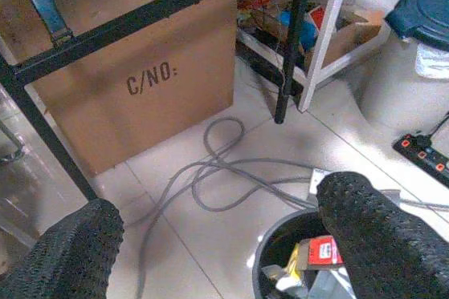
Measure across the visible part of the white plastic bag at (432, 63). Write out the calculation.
Actual size ≈ 6.4 cm
Endpoints: (431, 78), (434, 48)
Size in pixels = sqrt((434 - 431)^2 + (78 - 48)^2) = 30 px
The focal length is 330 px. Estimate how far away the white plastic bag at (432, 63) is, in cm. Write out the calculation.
Distance = focal length * actual size / size in pixels = 330 * 6.4 / 30 = 70.4 cm
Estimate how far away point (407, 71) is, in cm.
75.3
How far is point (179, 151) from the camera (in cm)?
93.6
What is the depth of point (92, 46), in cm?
47.4
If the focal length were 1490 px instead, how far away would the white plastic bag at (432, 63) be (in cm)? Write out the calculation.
Distance = focal length * actual size / size in pixels = 1490 * 6.4 / 30 = 317.9 cm
